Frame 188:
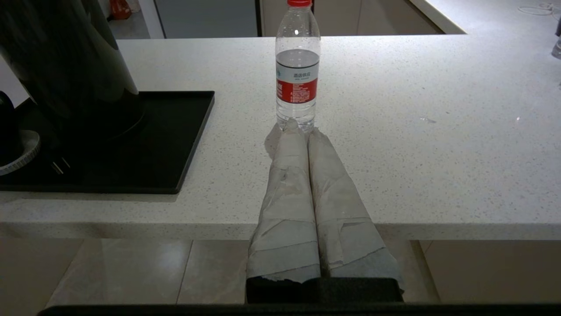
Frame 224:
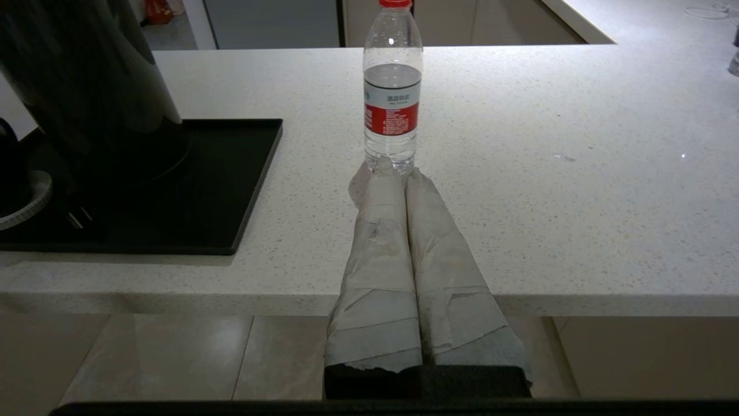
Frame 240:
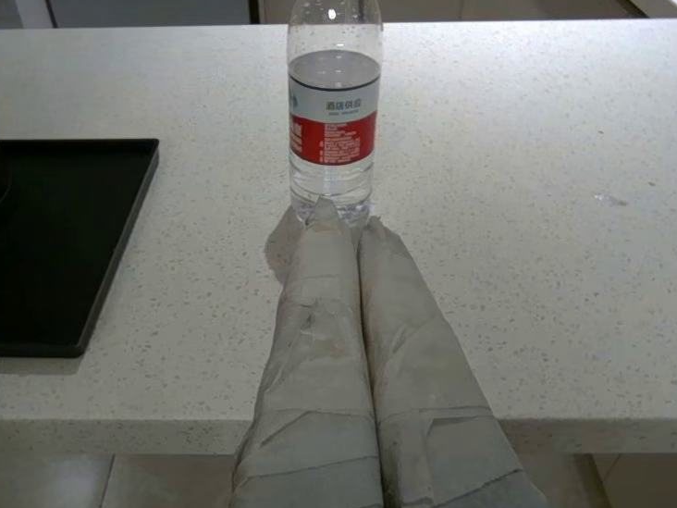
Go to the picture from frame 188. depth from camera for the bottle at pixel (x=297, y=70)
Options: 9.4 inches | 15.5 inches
15.5 inches
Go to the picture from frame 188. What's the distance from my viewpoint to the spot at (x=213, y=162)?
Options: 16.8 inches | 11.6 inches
16.8 inches
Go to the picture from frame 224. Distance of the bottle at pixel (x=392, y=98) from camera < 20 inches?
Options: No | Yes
Yes
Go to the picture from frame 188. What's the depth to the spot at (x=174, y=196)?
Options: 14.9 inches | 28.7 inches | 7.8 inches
14.9 inches
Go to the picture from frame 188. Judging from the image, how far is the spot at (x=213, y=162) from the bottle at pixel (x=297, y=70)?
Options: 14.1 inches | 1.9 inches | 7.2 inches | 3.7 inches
7.2 inches
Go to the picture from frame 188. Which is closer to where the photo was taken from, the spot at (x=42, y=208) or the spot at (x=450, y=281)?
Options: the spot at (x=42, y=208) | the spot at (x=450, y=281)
the spot at (x=42, y=208)
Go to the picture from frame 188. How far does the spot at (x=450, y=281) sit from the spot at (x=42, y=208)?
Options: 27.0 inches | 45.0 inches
45.0 inches
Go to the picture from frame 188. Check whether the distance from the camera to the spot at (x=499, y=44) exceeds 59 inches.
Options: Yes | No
No
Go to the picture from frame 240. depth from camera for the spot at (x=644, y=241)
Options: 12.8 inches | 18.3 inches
18.3 inches
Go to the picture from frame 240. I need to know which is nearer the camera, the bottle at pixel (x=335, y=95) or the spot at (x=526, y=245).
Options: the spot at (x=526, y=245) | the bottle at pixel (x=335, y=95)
the bottle at pixel (x=335, y=95)
